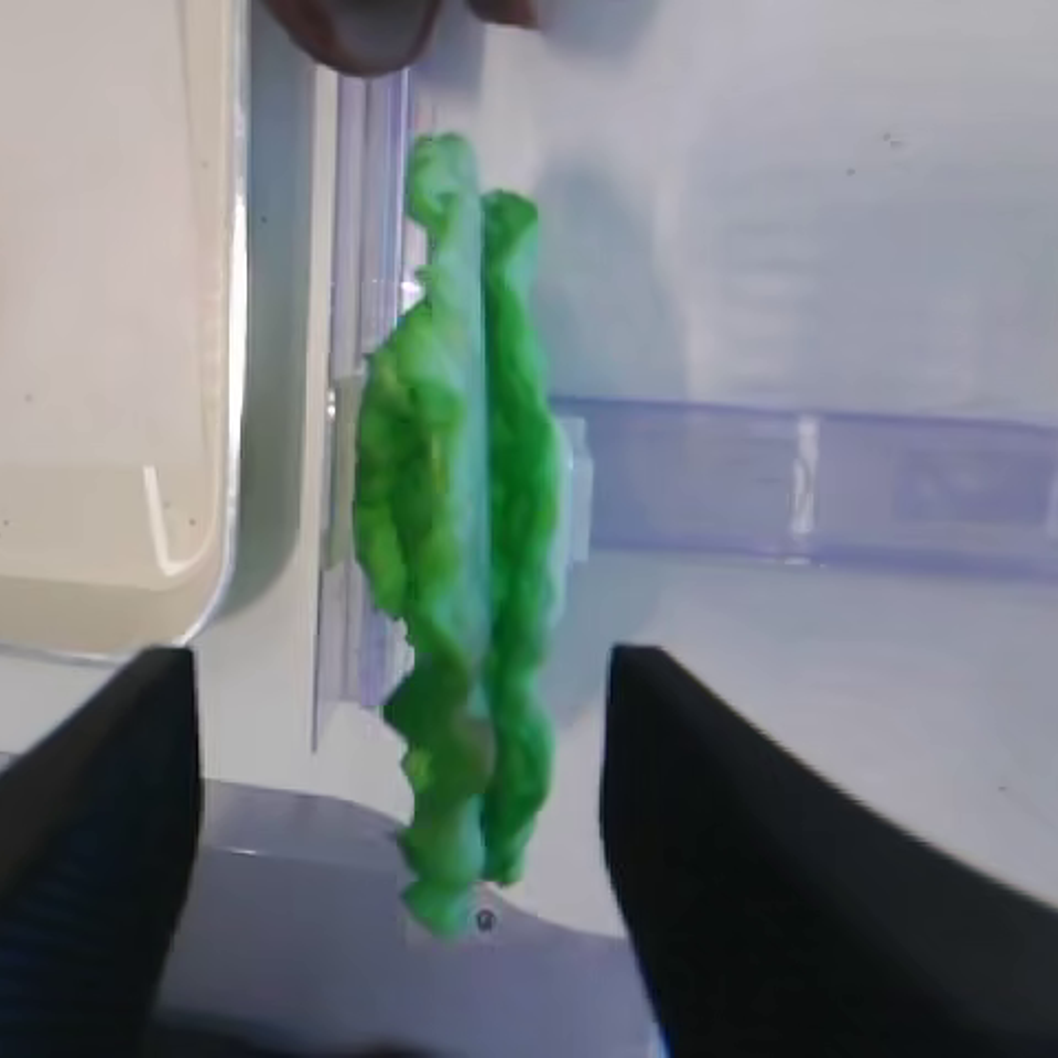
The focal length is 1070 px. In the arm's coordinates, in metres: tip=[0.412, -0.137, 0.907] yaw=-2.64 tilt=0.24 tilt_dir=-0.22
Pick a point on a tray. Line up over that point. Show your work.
Tray: at (210, 331)
Going straight down, the gripper lands at: (399, 715)
Gap right in the picture ~ -0.067 m
Gap up in the picture ~ 0.033 m
Picture right, in the arm's axes = (cos(yaw), sin(yaw)) = (cos(-2.64), sin(-2.64)) = (-0.877, -0.481)
Picture up, in the arm's axes = (-sin(yaw), cos(yaw)) = (0.481, -0.877)
Move = gap right * picture right + gap up * picture up = -0.067 * (-0.877, -0.481) + 0.033 * (0.481, -0.877) = (0.075, 0.003) m
Target = tip + move = (0.412, -0.137) + (0.075, 0.003) = (0.487, -0.134) m
Distance to move = sqrt(0.075**2 + 0.003**2) = 0.075 m
Lined up to begin with (within 0.02 m)? 0.075 >= 0.02, so no
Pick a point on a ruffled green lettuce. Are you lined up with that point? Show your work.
Ruffled green lettuce: at (463, 508)
Going straight down, the gripper lands at: (399, 715)
Gap right in the picture ~ 0.007 m
Gap up in the picture ~ 0.025 m
Picture right, in the arm's axes = (cos(yaw), sin(yaw)) = (cos(-2.64), sin(-2.64)) = (-0.877, -0.481)
Picture up, in the arm's axes = (-sin(yaw), cos(yaw)) = (0.481, -0.877)
Move = gap right * picture right + gap up * picture up = 0.007 * (-0.877, -0.481) + 0.025 * (0.481, -0.877) = (0.006, -0.025) m
Target = tip + move = (0.412, -0.137) + (0.006, -0.025) = (0.418, -0.162) m
Distance to move = sqrt(0.006**2 + (-0.025)**2) = 0.026 m
Lined up (within 0.02 m)? 0.026 >= 0.02, so no
